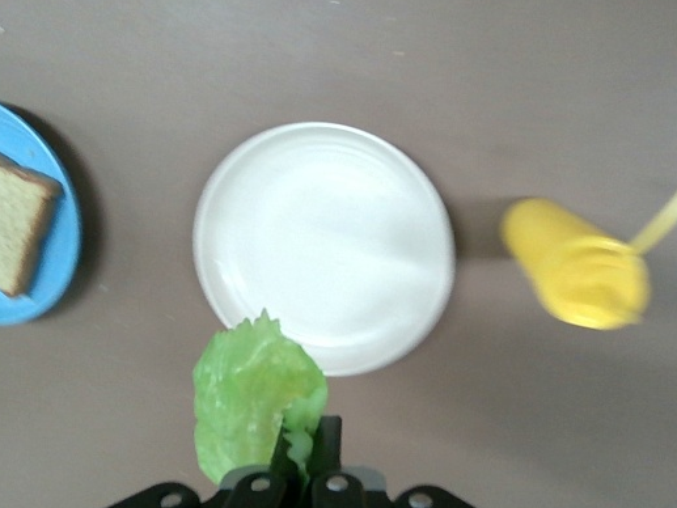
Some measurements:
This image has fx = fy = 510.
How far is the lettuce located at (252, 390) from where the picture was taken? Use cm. Approximately 16 cm.
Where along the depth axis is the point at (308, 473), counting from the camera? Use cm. Approximately 13 cm.
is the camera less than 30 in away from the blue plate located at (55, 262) Yes.
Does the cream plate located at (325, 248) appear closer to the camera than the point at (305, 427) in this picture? No.
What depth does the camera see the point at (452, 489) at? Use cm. Approximately 45 cm.
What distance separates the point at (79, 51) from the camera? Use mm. Approximately 405 mm.
